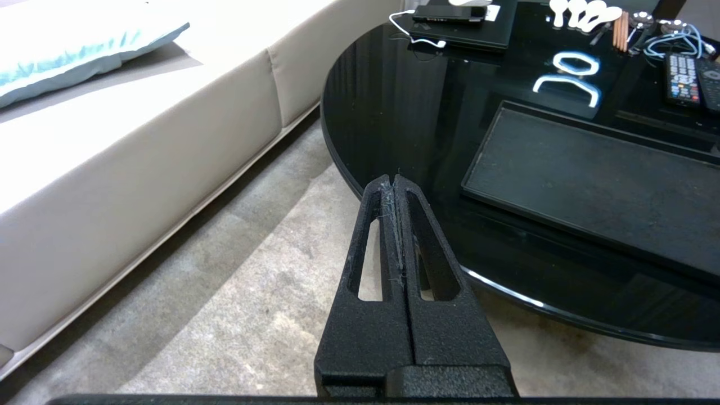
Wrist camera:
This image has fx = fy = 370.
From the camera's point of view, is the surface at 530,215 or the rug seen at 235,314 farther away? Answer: the rug seen at 235,314
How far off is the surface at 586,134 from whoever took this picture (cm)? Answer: 60.5 cm
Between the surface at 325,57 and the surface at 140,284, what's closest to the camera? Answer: the surface at 140,284
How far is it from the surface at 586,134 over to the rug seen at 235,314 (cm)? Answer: 81.1 cm
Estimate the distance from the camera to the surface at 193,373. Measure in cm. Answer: 78.1 cm
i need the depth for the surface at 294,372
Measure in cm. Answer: 78.2 cm
